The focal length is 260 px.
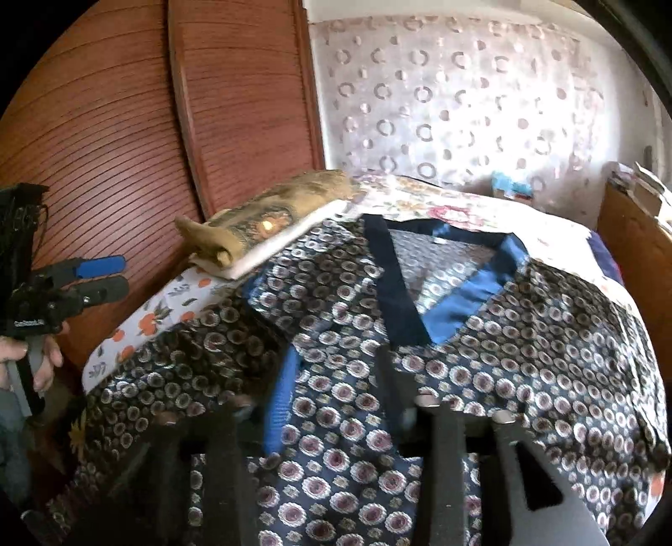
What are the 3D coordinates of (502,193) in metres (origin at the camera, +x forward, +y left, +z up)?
(1.464, -1.194, 0.669)

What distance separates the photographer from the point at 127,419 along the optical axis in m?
0.152

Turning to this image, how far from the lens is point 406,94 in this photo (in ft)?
4.956

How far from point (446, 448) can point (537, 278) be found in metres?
0.287

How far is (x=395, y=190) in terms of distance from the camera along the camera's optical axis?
1246 millimetres

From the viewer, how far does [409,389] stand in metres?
0.086

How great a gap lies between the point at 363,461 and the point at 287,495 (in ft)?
0.174

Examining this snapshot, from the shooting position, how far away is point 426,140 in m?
1.679

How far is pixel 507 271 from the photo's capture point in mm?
260

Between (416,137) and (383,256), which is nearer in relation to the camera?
(383,256)

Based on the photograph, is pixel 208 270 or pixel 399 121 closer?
pixel 208 270

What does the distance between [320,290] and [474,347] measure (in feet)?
0.528

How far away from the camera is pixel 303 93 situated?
1000mm

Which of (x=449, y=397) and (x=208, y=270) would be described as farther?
(x=208, y=270)

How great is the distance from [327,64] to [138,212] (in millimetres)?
2014

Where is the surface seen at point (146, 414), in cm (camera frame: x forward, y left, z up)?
(16.0, 15.9, -10.7)

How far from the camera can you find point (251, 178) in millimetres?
923
